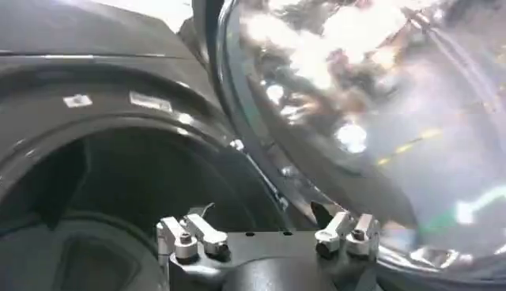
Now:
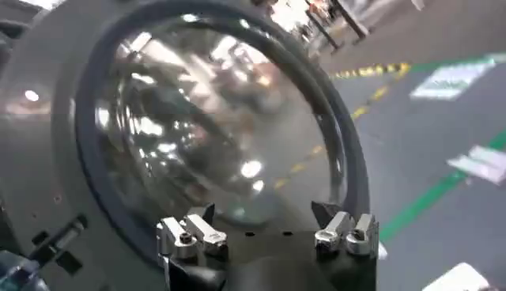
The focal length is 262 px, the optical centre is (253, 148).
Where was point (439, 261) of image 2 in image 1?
out of view
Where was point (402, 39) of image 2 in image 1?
out of view
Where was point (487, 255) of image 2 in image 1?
out of view
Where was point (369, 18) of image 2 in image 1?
out of view
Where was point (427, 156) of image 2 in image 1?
out of view
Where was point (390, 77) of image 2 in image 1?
out of view
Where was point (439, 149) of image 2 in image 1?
out of view
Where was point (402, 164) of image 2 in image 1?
out of view
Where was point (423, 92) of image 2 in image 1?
out of view
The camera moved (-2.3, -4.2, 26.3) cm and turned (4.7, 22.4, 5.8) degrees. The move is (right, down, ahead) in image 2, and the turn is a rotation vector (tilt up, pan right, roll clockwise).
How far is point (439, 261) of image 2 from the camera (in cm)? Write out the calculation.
Match in image 1: out of view, so can't triangulate
Estimated depth ~ 60.3 cm
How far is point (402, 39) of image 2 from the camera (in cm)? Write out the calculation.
Match in image 1: out of view, so can't triangulate
Estimated depth ~ 219.5 cm
